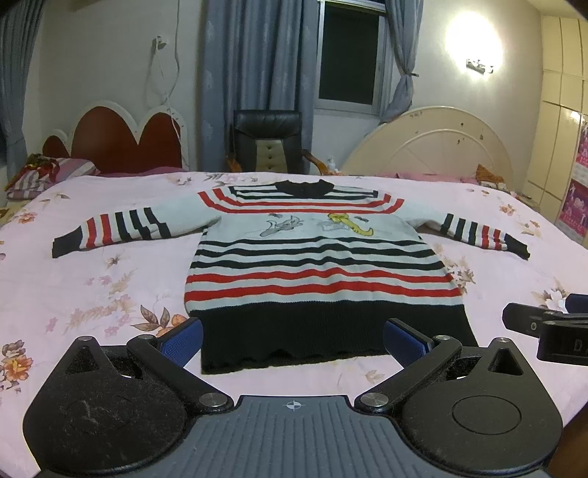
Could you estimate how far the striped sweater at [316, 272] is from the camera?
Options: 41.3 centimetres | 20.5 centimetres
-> 41.3 centimetres
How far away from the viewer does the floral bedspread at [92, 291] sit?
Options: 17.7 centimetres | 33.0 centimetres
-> 33.0 centimetres
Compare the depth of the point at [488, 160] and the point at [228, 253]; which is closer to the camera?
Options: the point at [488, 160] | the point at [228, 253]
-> the point at [228, 253]
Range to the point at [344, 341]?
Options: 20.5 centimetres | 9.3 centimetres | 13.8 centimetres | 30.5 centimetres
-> 30.5 centimetres
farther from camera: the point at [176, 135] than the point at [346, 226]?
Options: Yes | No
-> Yes
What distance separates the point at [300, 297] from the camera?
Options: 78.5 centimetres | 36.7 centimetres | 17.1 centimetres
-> 36.7 centimetres
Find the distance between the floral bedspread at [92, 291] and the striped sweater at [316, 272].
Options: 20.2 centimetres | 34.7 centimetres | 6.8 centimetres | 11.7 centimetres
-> 34.7 centimetres
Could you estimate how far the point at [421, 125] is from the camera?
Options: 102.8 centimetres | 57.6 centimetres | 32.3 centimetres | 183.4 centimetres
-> 183.4 centimetres
